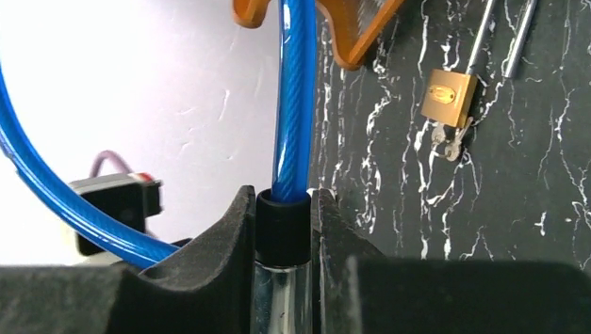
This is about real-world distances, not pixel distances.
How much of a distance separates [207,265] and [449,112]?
316mm

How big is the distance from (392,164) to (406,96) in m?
0.077

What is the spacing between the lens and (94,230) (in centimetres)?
14.6

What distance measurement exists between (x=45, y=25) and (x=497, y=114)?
0.676m

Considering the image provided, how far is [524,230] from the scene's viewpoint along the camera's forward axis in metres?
0.288

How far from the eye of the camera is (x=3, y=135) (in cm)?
13.4

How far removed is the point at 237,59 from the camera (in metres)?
0.740

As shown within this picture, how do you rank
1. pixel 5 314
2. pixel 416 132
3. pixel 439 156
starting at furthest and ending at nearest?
pixel 416 132
pixel 439 156
pixel 5 314

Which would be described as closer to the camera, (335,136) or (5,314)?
(5,314)

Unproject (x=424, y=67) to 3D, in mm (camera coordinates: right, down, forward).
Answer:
(133, -103, 411)

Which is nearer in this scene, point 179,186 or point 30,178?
point 30,178

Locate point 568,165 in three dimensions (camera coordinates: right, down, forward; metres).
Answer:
(0.178, -0.001, 0.258)

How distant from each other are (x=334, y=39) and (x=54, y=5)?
46.2 centimetres

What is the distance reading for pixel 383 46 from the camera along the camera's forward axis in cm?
49.3

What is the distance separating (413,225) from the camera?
1.364 feet

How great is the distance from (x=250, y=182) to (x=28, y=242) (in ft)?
1.204

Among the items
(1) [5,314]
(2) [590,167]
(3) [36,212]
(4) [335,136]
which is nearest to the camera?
(1) [5,314]

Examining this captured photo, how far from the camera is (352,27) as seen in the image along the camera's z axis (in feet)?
1.762

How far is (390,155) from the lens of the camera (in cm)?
46.5

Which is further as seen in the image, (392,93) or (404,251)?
(392,93)

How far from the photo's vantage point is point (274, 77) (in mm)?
760

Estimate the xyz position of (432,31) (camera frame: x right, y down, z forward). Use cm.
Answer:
(13.8, -13.7, 40.2)
